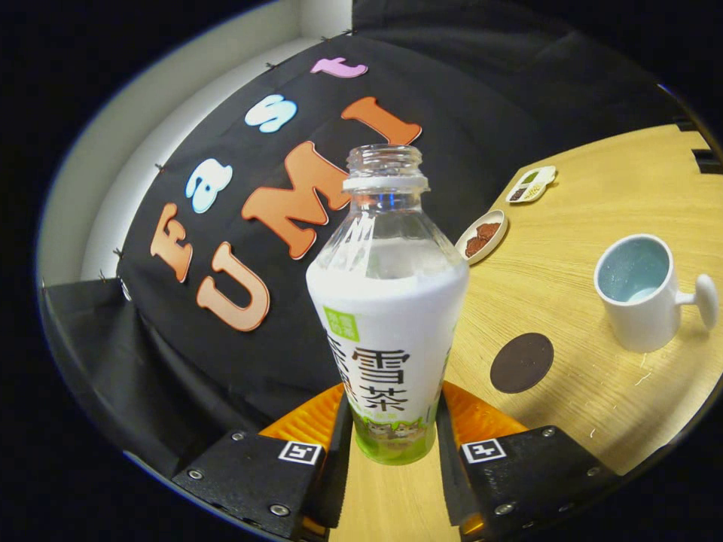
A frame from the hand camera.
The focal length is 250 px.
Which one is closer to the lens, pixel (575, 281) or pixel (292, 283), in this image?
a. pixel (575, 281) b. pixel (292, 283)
a.
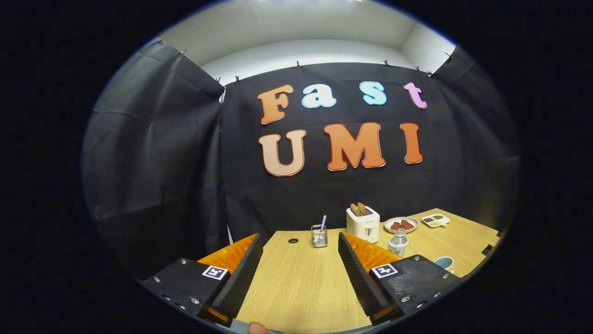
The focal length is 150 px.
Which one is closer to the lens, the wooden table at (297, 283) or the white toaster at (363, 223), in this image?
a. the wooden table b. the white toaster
a.
